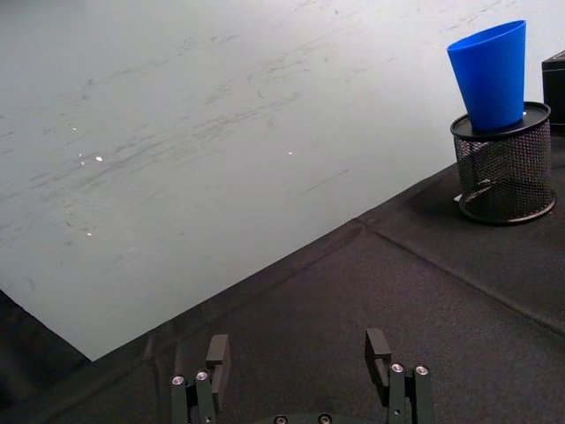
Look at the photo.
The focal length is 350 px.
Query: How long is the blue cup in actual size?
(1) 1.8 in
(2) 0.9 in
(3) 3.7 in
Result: 3
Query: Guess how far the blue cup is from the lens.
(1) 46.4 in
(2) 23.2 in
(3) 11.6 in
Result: 3
